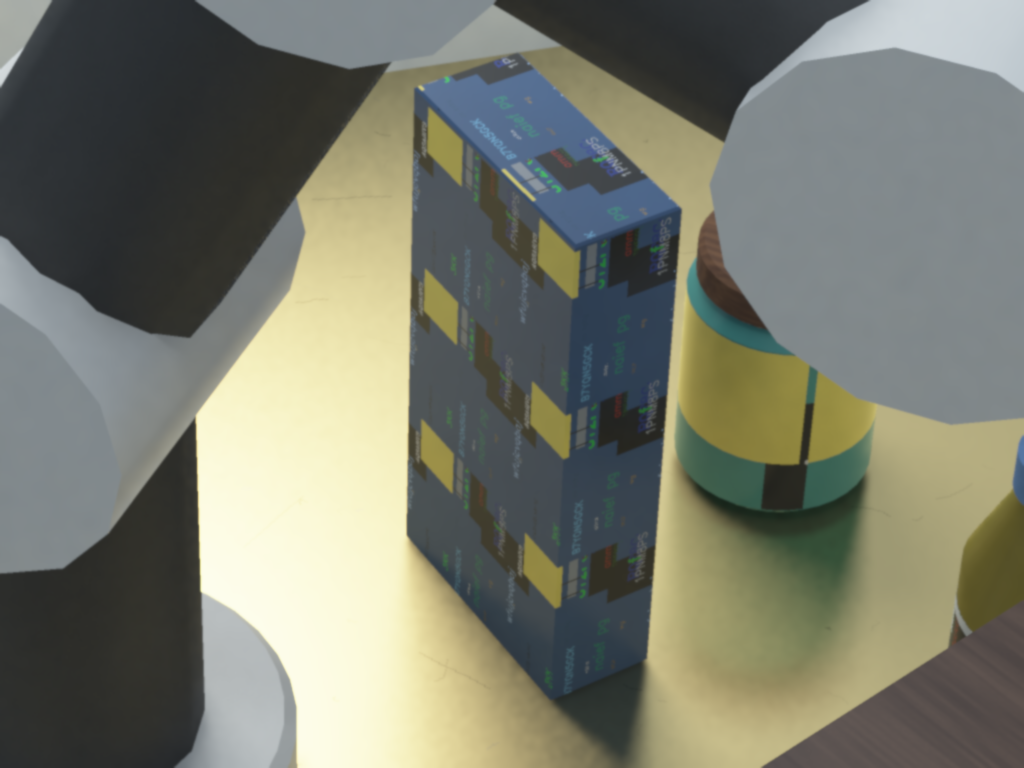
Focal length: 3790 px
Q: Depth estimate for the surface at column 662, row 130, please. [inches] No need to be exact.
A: 57 inches.
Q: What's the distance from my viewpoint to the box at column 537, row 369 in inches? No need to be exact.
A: 45 inches.
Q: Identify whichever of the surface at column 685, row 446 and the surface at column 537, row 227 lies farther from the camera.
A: The surface at column 685, row 446.
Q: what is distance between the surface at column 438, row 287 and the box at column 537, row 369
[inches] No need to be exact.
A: 2 inches.
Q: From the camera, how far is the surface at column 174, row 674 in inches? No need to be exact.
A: 44 inches.
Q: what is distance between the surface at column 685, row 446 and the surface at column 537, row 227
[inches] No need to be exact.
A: 8 inches.
